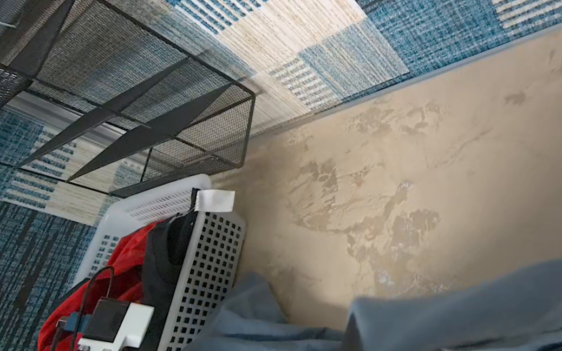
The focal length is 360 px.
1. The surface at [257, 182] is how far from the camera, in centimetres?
66.6cm
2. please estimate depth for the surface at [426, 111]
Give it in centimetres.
44.3cm
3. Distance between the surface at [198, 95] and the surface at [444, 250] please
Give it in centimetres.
47.1cm
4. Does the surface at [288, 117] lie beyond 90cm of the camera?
nope
